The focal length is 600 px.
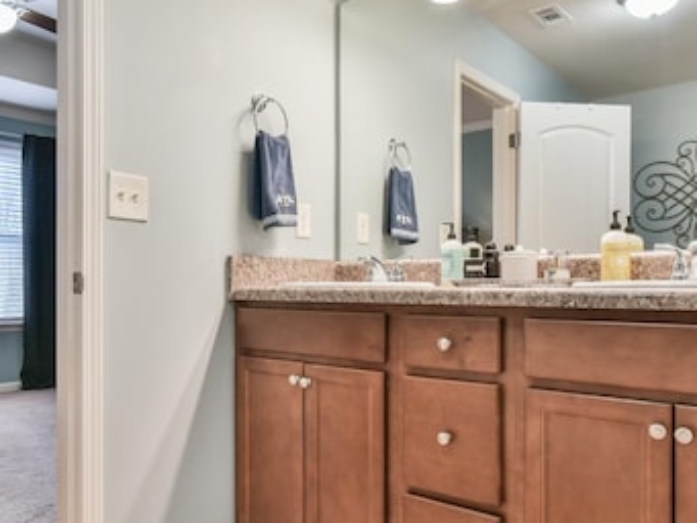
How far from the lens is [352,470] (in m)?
1.53

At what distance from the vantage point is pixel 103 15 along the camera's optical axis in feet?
4.78

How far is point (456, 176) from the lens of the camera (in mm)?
2095

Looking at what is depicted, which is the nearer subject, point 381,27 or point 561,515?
point 561,515

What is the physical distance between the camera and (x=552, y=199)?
6.17 feet

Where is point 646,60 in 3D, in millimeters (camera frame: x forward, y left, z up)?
(1760, -797, 543)

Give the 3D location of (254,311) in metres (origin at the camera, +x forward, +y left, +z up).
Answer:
(1.76, 0.29, -0.15)

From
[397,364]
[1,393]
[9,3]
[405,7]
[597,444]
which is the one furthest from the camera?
[1,393]

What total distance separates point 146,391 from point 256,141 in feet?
2.73

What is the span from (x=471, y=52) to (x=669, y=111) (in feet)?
2.12

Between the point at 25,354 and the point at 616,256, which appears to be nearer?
the point at 616,256

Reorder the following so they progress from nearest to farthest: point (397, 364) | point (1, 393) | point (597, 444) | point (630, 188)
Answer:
point (597, 444) → point (397, 364) → point (630, 188) → point (1, 393)

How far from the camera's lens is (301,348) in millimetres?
1650

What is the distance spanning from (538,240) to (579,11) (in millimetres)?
678

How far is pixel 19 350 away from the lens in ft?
15.3

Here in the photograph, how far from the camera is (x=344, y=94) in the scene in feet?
7.39

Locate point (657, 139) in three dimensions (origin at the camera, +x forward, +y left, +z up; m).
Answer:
(1.72, -0.81, 0.32)

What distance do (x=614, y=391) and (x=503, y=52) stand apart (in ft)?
4.06

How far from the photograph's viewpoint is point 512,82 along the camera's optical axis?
1.98m

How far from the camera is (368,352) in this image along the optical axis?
1.51m

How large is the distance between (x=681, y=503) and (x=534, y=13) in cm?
146

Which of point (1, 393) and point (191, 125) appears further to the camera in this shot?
point (1, 393)

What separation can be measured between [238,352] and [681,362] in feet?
3.80
